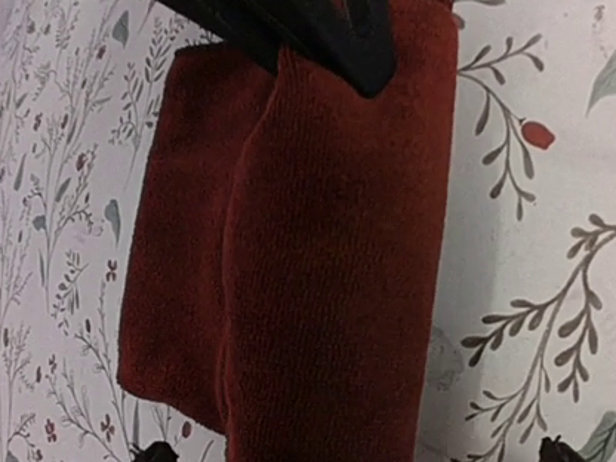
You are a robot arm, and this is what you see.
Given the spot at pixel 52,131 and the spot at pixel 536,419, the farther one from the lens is the spot at pixel 52,131.
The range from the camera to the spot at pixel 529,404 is 12.2 centimeters.
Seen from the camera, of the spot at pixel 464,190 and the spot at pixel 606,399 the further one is the spot at pixel 464,190.
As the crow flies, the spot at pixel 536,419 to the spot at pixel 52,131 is 35.6 centimeters.
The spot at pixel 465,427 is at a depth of 13.2 centimeters.
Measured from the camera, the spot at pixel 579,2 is 12.7 centimeters away.
